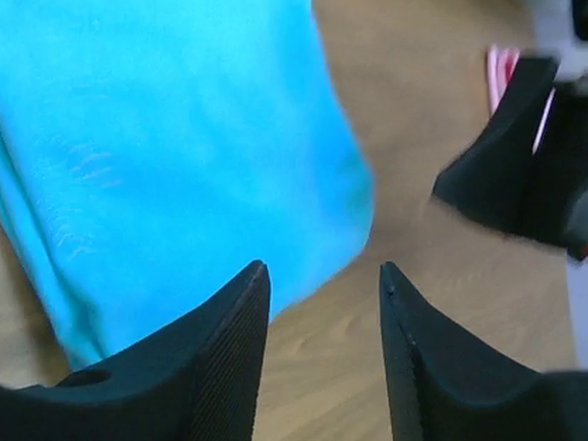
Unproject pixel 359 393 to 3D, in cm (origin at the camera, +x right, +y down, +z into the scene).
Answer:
(4.5, 11.6, 37.2)

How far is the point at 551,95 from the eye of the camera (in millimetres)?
289

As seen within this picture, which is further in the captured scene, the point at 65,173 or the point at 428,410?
the point at 65,173

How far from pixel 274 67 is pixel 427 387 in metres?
0.280

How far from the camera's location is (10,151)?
0.212m

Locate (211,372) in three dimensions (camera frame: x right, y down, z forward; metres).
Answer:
(-0.013, 0.024, 0.088)

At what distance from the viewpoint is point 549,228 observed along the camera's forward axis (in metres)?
0.266

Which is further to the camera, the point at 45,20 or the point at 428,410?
the point at 45,20

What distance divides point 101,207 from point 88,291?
35 millimetres

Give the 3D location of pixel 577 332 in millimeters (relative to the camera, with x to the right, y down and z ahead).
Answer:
(400, 159, 750)

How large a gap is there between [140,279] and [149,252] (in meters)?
0.013

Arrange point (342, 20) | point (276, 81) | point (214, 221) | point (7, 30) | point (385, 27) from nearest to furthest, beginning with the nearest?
1. point (7, 30)
2. point (214, 221)
3. point (276, 81)
4. point (342, 20)
5. point (385, 27)

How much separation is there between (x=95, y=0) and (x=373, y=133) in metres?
0.232

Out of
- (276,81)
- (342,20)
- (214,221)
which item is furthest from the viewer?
(342,20)

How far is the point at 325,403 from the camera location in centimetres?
34.6

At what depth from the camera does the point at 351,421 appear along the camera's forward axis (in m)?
0.363

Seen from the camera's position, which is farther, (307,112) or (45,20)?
(307,112)

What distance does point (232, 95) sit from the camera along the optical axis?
11.73 inches

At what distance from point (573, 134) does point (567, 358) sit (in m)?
0.510

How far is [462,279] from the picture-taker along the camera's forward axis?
19.67 inches

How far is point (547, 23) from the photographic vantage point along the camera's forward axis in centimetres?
73.0

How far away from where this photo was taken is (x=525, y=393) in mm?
38

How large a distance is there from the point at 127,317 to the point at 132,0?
13.9 centimetres
